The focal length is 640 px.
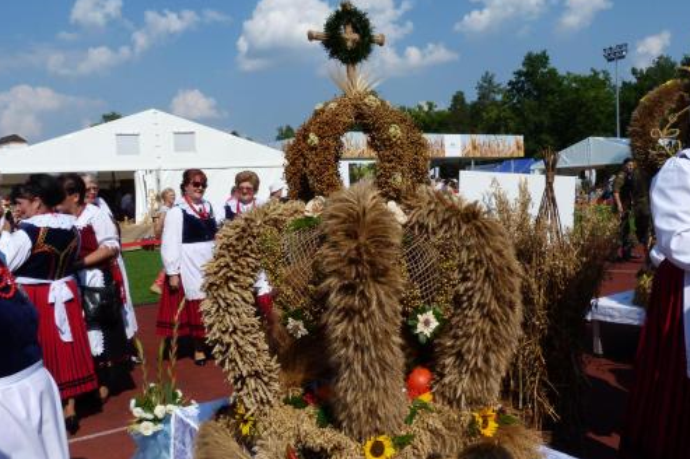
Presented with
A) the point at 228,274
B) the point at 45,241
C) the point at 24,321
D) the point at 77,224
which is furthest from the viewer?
the point at 77,224

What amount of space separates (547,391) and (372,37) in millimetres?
2318

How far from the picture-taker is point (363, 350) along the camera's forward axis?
8.35 ft

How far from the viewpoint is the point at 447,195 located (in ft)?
9.51

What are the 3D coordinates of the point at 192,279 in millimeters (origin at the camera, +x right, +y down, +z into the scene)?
(-1572, 514, 6675)

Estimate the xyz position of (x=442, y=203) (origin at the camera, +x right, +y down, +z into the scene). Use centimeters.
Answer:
(43, -11, 283)

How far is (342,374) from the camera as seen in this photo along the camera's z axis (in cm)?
262

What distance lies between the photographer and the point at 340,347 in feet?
8.43

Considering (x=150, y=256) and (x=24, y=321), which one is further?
(x=150, y=256)

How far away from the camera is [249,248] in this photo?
2.98 metres

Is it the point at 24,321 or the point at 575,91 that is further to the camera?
the point at 575,91

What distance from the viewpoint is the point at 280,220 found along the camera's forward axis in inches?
118

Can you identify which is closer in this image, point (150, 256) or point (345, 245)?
point (345, 245)

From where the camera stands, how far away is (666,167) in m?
2.93

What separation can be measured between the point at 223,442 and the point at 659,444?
2101mm

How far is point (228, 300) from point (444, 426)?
112 cm

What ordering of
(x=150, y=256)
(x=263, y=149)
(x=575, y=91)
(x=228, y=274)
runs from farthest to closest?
(x=575, y=91) → (x=263, y=149) → (x=150, y=256) → (x=228, y=274)

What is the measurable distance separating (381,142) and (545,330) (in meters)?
1.54

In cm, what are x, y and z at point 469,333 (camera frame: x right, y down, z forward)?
(54, 45, 275)

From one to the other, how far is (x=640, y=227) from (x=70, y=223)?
6.17 meters

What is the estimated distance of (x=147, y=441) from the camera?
4099 millimetres

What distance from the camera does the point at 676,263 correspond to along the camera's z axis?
9.24 feet

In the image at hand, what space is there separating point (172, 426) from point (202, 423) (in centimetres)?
57
